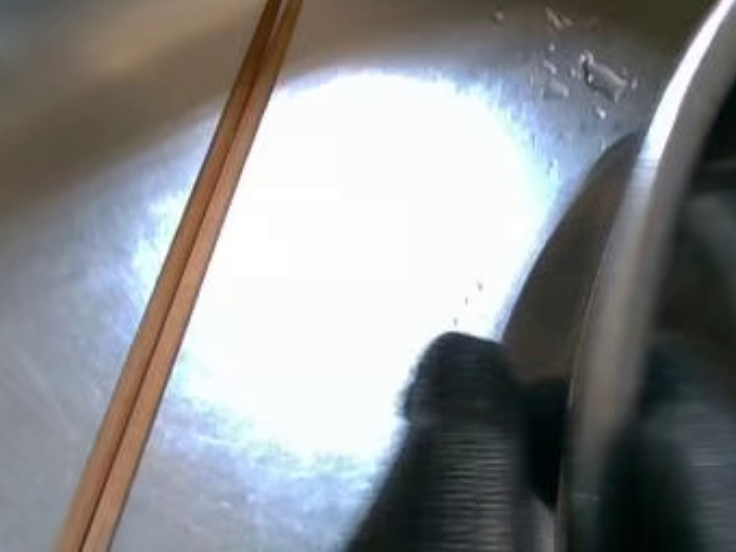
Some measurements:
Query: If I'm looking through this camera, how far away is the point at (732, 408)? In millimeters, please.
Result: 74 mm
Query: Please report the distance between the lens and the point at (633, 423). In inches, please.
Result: 3.0 in
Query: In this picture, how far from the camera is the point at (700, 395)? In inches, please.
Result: 3.0 in
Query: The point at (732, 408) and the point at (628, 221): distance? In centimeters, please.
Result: 2.0 cm
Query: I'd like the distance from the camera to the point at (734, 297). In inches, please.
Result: 5.6 in
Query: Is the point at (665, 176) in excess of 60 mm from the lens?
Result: Yes
